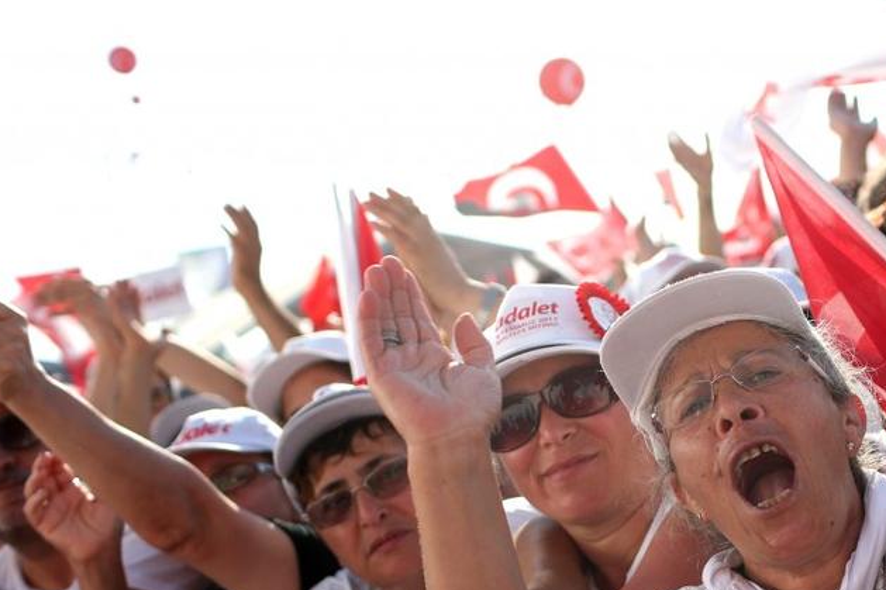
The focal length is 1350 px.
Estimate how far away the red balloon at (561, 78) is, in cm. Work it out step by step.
Edges: (562, 57), (562, 106)
True size ~ 21.1 cm
Apparent size = 106 - 57 = 49 px
Depth = focal length * true size / apparent size = 1350 * 21.1 / 49 = 581.3 cm
